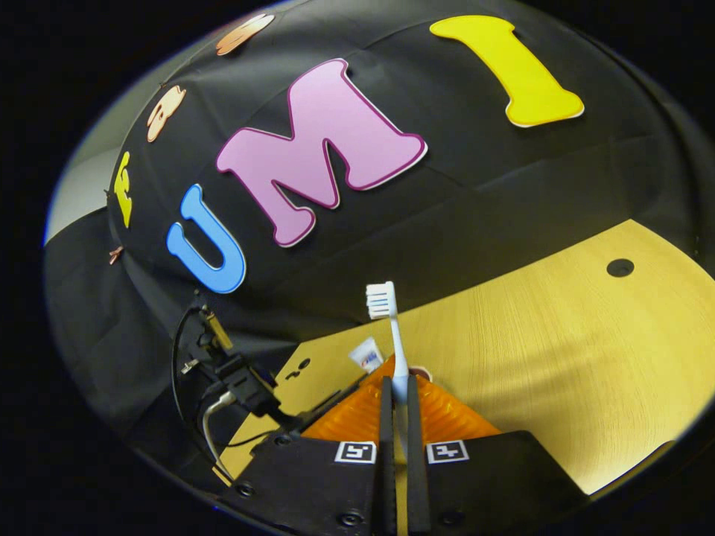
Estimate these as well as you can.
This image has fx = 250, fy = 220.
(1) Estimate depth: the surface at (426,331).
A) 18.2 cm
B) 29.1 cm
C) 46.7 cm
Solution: C)
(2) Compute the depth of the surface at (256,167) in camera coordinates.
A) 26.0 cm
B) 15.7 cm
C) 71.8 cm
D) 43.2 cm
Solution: D)
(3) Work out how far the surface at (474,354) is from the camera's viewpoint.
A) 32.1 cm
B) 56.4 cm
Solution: A)
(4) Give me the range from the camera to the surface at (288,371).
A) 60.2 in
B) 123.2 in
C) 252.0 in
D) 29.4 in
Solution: D)
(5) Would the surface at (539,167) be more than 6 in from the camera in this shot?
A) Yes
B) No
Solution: A)
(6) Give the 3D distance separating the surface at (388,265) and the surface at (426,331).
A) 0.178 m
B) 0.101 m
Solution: A)
